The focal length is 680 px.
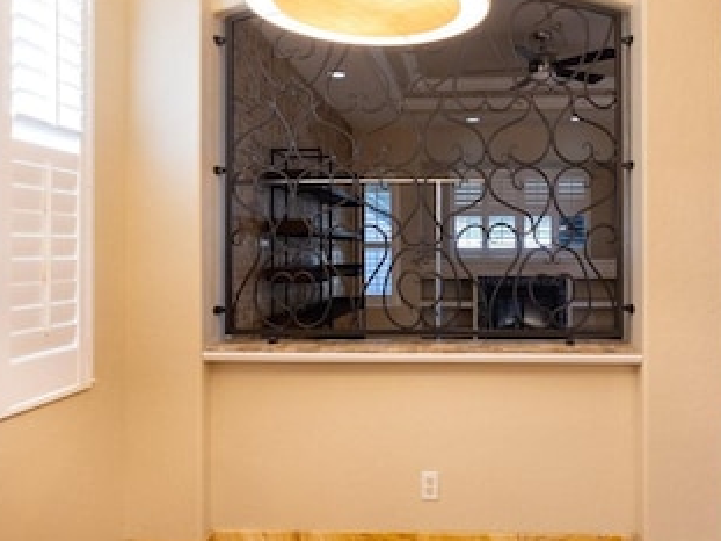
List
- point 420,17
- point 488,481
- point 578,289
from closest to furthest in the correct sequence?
1. point 420,17
2. point 488,481
3. point 578,289

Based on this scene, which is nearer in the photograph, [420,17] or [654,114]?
[420,17]

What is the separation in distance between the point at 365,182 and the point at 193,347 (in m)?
0.99

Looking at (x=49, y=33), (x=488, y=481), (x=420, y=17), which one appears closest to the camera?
(x=420, y=17)

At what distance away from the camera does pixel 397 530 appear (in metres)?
2.92

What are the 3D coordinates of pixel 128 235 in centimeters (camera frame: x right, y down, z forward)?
(-94, -15, 296)

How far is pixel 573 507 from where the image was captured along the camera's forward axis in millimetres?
2798

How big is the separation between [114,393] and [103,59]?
51.6 inches

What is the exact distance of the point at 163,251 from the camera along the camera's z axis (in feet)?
9.63

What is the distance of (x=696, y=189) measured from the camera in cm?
257

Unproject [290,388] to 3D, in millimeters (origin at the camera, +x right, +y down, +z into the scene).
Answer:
(-281, 503, 2986)

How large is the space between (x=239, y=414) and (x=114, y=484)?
535 mm

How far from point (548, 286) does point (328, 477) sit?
66.4 inches

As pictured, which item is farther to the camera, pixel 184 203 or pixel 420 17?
pixel 184 203

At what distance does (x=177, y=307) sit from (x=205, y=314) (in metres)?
0.11

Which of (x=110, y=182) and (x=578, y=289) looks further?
(x=578, y=289)

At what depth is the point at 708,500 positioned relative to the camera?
259 centimetres

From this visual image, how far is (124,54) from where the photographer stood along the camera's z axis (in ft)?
9.56

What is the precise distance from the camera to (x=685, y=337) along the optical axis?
2592 millimetres

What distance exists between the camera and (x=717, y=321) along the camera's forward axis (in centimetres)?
257

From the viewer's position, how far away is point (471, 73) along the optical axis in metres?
5.50

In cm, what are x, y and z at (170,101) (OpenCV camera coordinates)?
(-76, -70, 292)

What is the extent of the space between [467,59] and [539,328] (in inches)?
127
